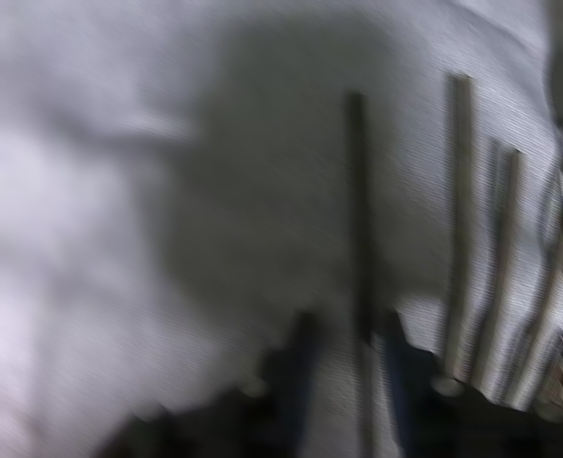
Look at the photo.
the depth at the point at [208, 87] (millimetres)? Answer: Approximately 123 mm.
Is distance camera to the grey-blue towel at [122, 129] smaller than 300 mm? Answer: Yes.
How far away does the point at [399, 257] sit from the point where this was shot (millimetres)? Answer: Approximately 124 mm.
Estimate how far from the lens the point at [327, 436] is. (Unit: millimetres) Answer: Approximately 123 mm.
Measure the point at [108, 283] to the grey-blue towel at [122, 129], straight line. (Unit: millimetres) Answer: Approximately 59 mm.
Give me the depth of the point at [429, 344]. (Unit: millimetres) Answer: Approximately 124 mm.
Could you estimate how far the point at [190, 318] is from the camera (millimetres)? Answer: Approximately 122 mm.
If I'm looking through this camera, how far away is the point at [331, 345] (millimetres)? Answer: Approximately 123 mm.
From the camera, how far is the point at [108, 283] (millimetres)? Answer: Approximately 122 mm.
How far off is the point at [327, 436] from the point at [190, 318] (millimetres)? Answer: Approximately 73 mm.
